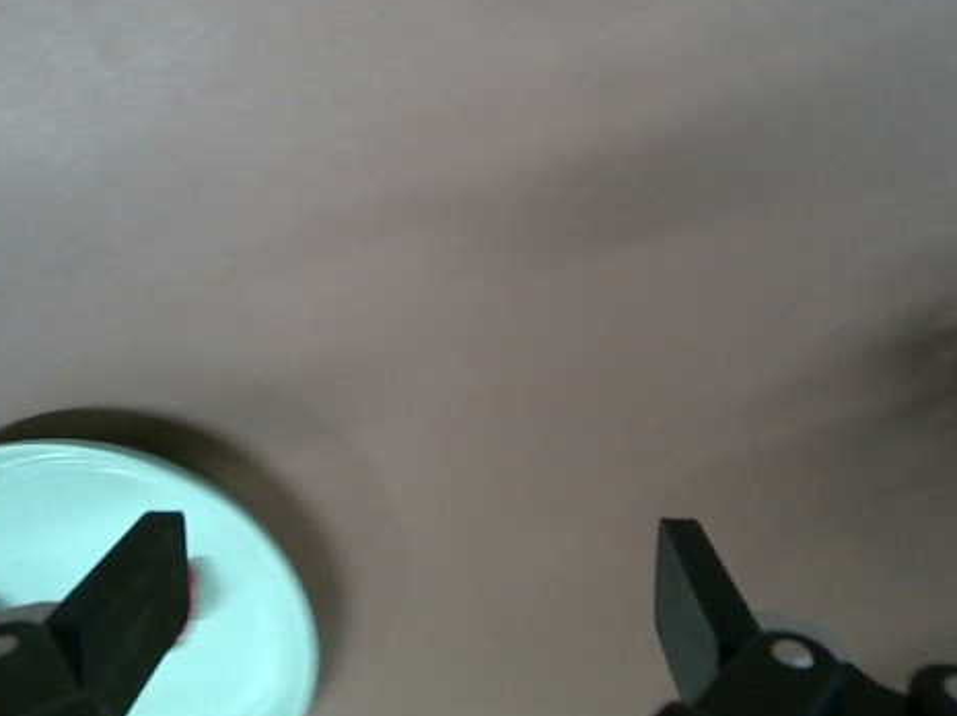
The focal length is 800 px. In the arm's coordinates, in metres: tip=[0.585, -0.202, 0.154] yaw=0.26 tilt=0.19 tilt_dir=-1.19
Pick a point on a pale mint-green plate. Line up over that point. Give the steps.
Pale mint-green plate: at (7, 521)
Going straight down, the gripper lands at: (437, 310)
Error right in the image ≈ -0.186 m
Error up in the image ≈ -0.089 m
Image right, in the arm's axes = (cos(yaw), sin(yaw)) = (cos(0.26), sin(0.26)) = (0.966, 0.257)
Image up, in the arm's axes = (-sin(yaw), cos(yaw)) = (-0.257, 0.966)
Move = error right × image right + error up × image up = -0.186 × (0.966, 0.257) + (-0.089) × (-0.257, 0.966) = (-0.157, -0.134) m
Goal = tip + move = (0.585, -0.202) + (-0.157, -0.134) = (0.428, -0.336) m
Distance to move = √((-0.157)² + (-0.134)²) = 0.206 m
Already lined up (within 0.02 m)? 0.206 ≥ 0.02, so no
